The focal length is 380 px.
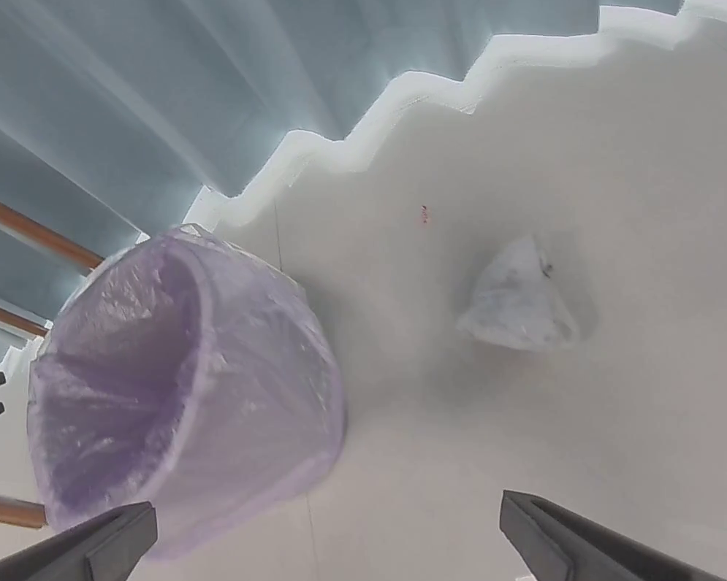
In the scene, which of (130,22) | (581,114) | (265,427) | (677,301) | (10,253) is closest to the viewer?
(265,427)

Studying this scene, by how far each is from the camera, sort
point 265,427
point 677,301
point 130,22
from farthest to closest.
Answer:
point 130,22, point 677,301, point 265,427

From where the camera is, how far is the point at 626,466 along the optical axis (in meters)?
0.28

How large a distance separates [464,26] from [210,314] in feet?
1.74

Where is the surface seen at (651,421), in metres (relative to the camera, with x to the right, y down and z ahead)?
(0.264, 0.112, 0.285)

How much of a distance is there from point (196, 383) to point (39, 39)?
23.09 inches

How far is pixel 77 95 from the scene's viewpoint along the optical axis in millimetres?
456

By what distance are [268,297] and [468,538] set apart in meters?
0.28

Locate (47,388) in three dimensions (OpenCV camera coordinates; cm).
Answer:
(-26.2, 7.7, 24.4)

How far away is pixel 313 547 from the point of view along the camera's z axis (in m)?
0.35

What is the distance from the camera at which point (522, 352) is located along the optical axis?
1.196ft

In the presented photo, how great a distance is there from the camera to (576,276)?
0.38 meters

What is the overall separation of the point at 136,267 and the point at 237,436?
6.18 inches

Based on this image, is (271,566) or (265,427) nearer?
(265,427)

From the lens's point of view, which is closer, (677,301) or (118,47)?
(677,301)

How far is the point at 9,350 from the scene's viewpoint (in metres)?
0.88

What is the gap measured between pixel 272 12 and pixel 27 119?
15.16 inches

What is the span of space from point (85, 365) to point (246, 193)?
49.2 centimetres

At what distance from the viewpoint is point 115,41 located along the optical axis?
0.38 metres

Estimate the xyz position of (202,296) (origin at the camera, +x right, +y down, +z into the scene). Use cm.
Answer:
(-9.9, 0.3, 22.1)

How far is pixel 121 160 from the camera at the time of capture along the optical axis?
1.810 feet

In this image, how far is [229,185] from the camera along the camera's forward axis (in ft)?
2.00

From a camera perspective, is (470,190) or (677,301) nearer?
(677,301)
